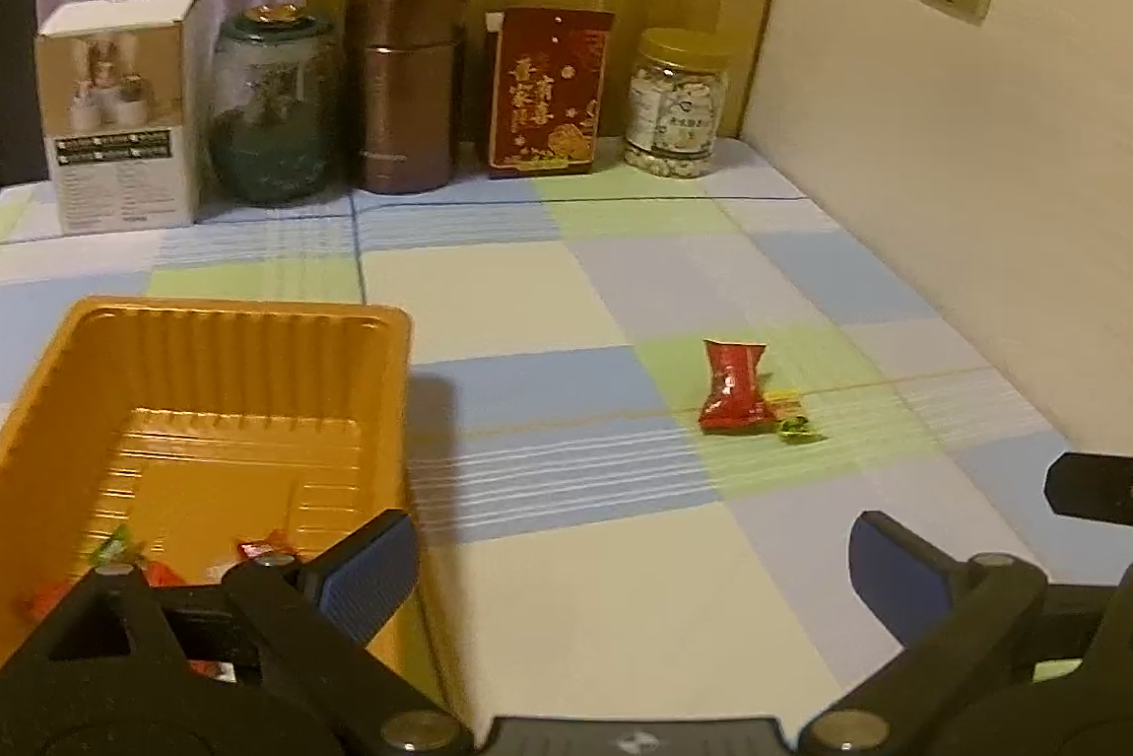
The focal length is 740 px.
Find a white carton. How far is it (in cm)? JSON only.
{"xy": [121, 66], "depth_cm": 43.9}
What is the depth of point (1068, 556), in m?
0.395
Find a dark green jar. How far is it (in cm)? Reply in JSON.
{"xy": [269, 142], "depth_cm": 55.1}
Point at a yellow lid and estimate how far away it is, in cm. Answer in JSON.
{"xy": [685, 48], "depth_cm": 68.4}
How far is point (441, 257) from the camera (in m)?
0.565
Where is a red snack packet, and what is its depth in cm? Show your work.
Pixel: (734, 404)
Edge pixels: (736, 343), (736, 430)
Size in pixels = 430 - 343 = 87 px
True size ~ 5.6 cm
Depth = focal length * true size / size in pixels = 740 * 5.6 / 87 = 47.6 cm
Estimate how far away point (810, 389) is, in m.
0.497
